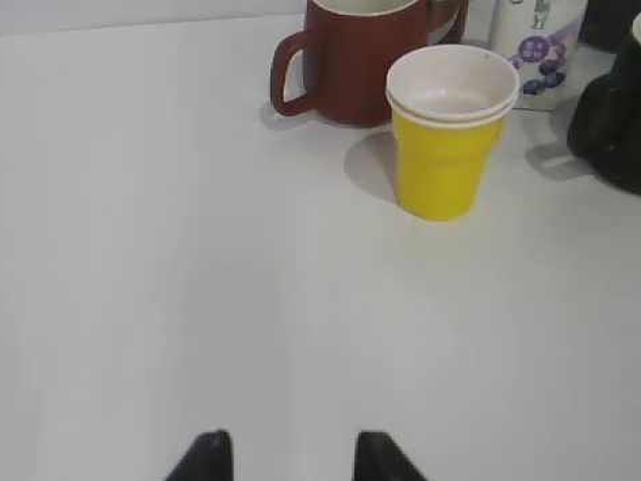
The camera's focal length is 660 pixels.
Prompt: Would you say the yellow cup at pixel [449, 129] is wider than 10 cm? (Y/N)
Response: N.

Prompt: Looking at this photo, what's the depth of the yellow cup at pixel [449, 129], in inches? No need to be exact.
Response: 14

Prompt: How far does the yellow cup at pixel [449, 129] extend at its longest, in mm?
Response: 101

